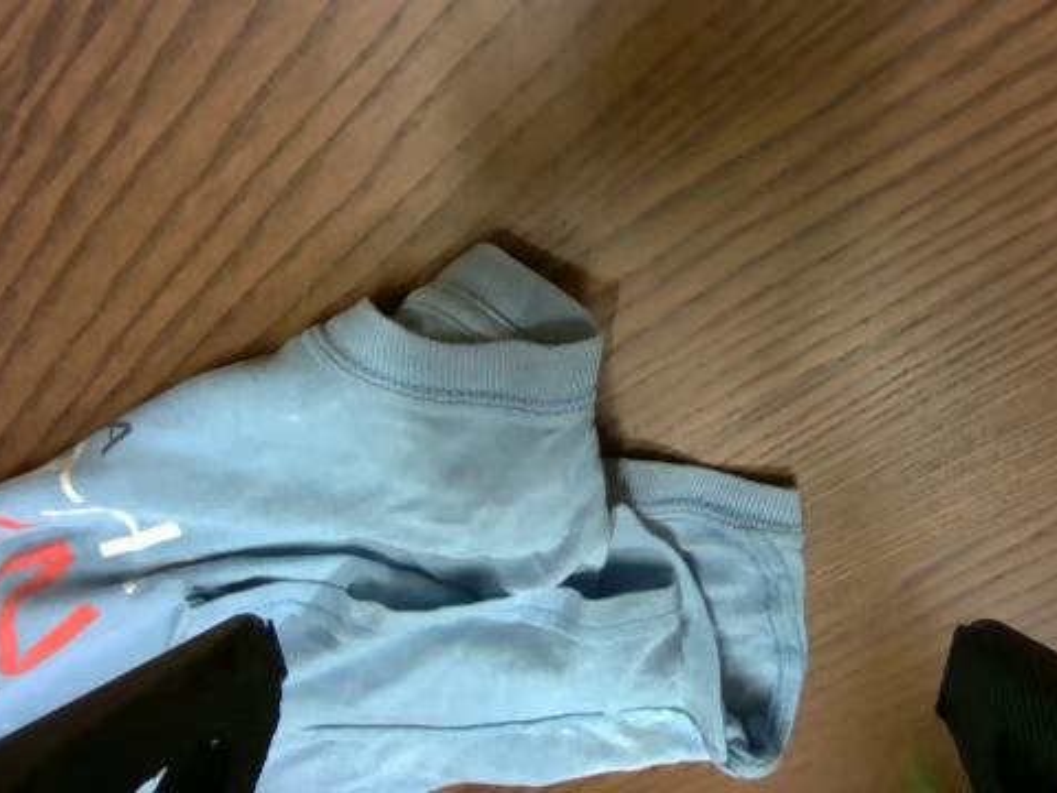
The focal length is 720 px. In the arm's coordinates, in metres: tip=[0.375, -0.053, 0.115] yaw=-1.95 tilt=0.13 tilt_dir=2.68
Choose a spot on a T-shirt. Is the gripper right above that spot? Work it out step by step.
T-shirt: pixel (527, 595)
Spot straight below the gripper: (620, 285)
Offset right in the picture ≈ -0.030 m
Offset up in the picture ≈ -0.101 m
Picture right, in the arm's axes = (cos(yaw), sin(yaw)) = (cos(-1.95), sin(-1.95)) = (-0.370, -0.929)
Picture up, in the arm's axes = (-sin(yaw), cos(yaw)) = (0.929, -0.370)
Move = offset right × picture right + offset up × picture up = -0.030 × (-0.370, -0.929) + (-0.101) × (0.929, -0.370) = (-0.083, 0.065) m
Goal = tip + move = (0.375, -0.053) + (-0.083, 0.065) = (0.292, 0.012) m
Distance to move = √((-0.083)² + 0.065²) = 0.105 m
Lined up (within 0.02 m)? 0.105 ≥ 0.02, so no
